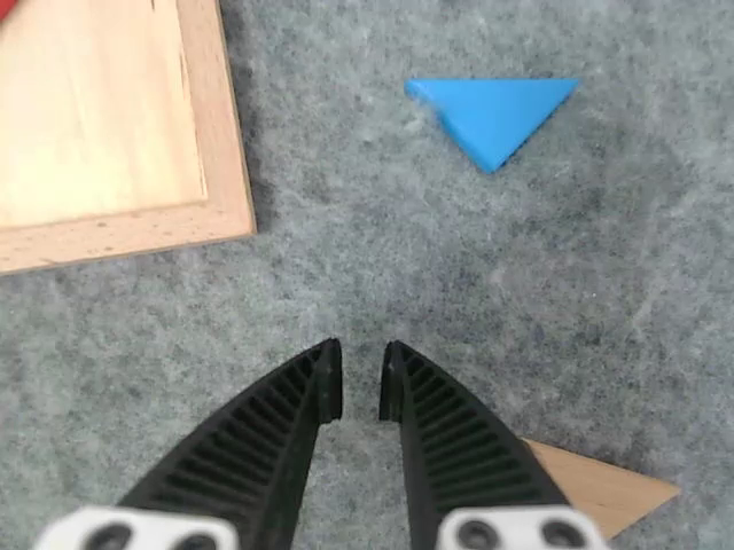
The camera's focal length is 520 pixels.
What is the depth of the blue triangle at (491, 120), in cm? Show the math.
Actual span: about 2.5 cm
Edge pixels: (491, 79), (491, 172)
Span in the image = 172 - 79 = 93 px
Depth = focal length * actual span / span in the image = 520 * 2.5 / 93 = 14.0 cm
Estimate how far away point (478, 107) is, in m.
0.143
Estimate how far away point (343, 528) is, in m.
0.143
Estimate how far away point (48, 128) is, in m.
0.134
